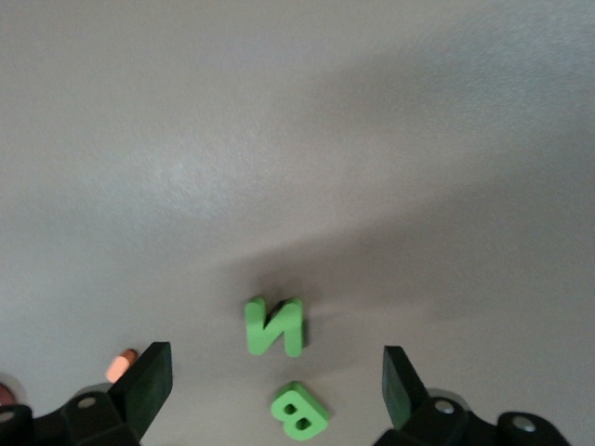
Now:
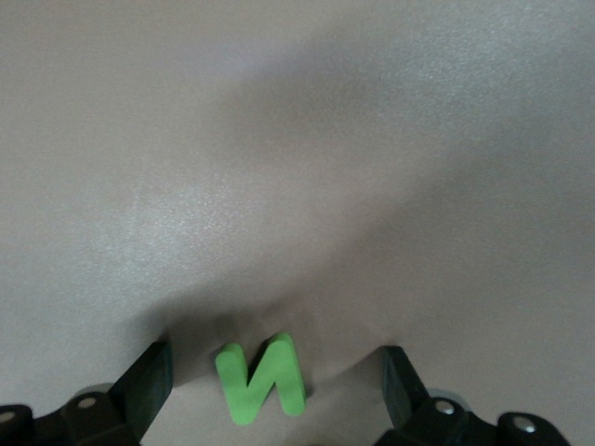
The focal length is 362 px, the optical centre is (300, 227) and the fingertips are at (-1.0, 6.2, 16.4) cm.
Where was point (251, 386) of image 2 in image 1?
[266, 330]
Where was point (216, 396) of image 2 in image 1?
[239, 330]
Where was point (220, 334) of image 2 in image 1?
[251, 287]
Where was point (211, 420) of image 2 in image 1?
[232, 346]
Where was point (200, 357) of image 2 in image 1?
[233, 300]
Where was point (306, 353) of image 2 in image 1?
[310, 317]
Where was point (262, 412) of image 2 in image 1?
[270, 349]
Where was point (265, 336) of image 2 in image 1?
[283, 297]
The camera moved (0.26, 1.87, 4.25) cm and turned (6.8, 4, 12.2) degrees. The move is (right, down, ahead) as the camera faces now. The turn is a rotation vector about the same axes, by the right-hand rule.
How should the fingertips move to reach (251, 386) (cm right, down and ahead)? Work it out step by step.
Match in image 1: (266, 330)
Lens distortion: small
Without the rotation = (266, 330) rotated by (-6.8, -4, -12.2) degrees = (267, 387)
Disparity in x = 267 - 251 = 16 px
Pixels from centre = 267 - 300 = -33 px
Depth = (focal length * move right - pixels from centre * move ahead) / disparity = (362 * 0.26 - (-33) * 4.25) / 16 = (94.12 - (-140.25)) / 16 = 234.37 / 16 = 14.6 cm
Right of the camera = (x - centre x) * depth / focal length = (251 - 300) * 14.6 / 362 = -2.0 cm
Down from the camera = (y - centre y) * depth / focal length = (386 - 227) * 14.6 / 362 = 6.4 cm
Offset = (right, down, depth) - fingertips = (-2.0, 6.4, 14.6) - (-1.0, 6.2, 16.4) = (-1.0, 0.2, -1.8) cm
Between the fingers? yes
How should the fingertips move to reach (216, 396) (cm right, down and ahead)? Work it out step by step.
Match in image 1: (239, 330)
Lens distortion: small
Without the rotation = (239, 330) rotated by (-6.8, -4, -12.2) degrees = (239, 394)
Disparity in x = 239 - 216 = 23 px
Pixels from centre = 239 - 300 = -61 px
Depth = (focal length * move right - pixels from centre * move ahead) / disparity = (362 * 0.26 - (-61) * 4.25) / 23 = (94.12 - (-259.25)) / 23 = 353.37 / 23 = 15.4 cm
Right of the camera = (x - centre x) * depth / focal length = (216 - 300) * 15.4 / 362 = -3.6 cm
Down from the camera = (y - centre y) * depth / focal length = (396 - 227) * 15.4 / 362 = 7.2 cm
Offset = (right, down, depth) - fingertips = (-3.6, 7.2, 15.4) - (-1.0, 6.2, 16.4) = (-2.6, 1.0, -1.0) cm
Between the fingers? maybe
